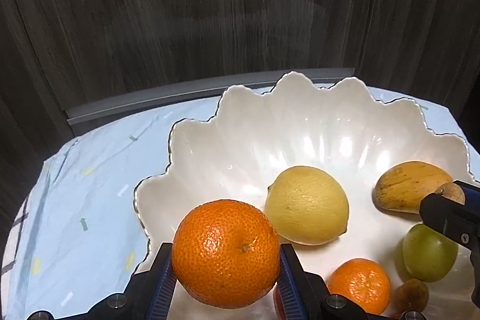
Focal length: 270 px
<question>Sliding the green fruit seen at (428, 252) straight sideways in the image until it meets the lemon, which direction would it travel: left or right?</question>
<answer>left</answer>
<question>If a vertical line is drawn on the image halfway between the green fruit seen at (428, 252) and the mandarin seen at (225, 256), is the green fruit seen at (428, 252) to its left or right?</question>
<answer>right</answer>
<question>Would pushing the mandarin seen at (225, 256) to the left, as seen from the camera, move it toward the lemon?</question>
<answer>no</answer>
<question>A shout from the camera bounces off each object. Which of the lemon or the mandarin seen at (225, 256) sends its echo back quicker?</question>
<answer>the mandarin</answer>
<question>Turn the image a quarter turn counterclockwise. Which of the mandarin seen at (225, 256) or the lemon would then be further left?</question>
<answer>the lemon</answer>
